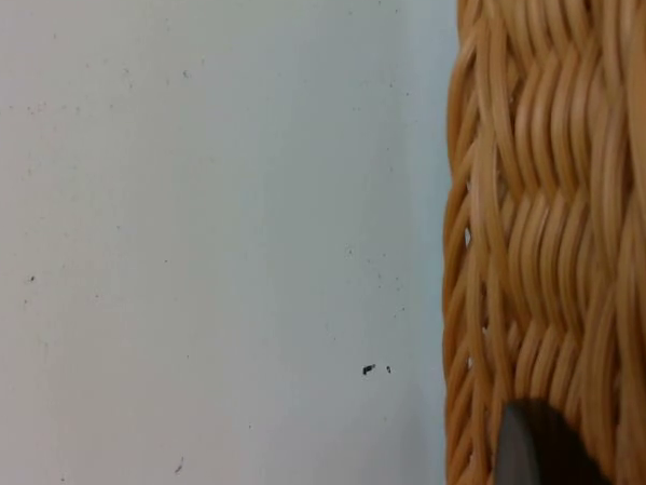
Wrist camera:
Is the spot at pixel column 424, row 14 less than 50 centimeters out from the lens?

Yes.

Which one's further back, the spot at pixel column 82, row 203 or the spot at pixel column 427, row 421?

spot at pixel column 427, row 421

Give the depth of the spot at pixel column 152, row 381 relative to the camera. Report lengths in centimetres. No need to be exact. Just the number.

24

